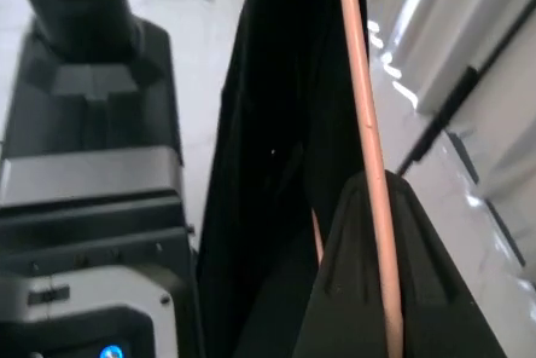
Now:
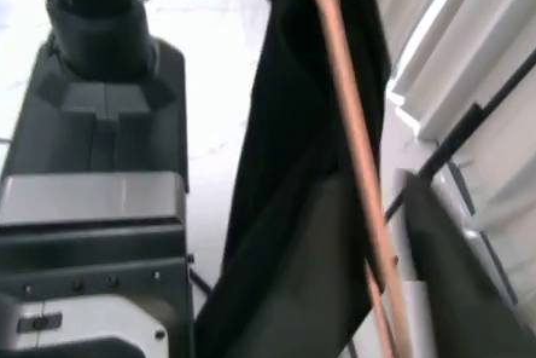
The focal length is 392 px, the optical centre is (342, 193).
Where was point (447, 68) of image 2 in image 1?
[442, 36]
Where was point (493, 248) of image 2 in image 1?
[499, 214]
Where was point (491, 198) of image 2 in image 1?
[495, 165]
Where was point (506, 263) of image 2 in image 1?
[513, 227]
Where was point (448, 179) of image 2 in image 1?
[449, 149]
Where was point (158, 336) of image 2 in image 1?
[164, 302]
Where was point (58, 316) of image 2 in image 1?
[66, 288]
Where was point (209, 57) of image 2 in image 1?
[201, 44]
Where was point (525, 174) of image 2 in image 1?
[527, 137]
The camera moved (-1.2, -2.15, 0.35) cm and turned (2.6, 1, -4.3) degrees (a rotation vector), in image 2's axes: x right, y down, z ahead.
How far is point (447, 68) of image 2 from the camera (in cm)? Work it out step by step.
Match in image 1: (442, 36)
Lens distortion: small
Corrected for the turn = (442, 36) rotated by (-2.6, -1, 4.3) degrees = (444, 64)
Disparity in y = 64 - 68 = -4 px, too small to triangulate
Estimated depth ≈ 183.1 cm
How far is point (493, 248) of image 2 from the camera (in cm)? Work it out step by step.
Match in image 1: (499, 214)
Lens distortion: small
Corrected for the turn = (499, 214) rotated by (-2.6, -1, 4.3) degrees = (489, 243)
Disparity in y = 243 - 248 = -5 px, too small to triangulate
Estimated depth ≈ 166.7 cm
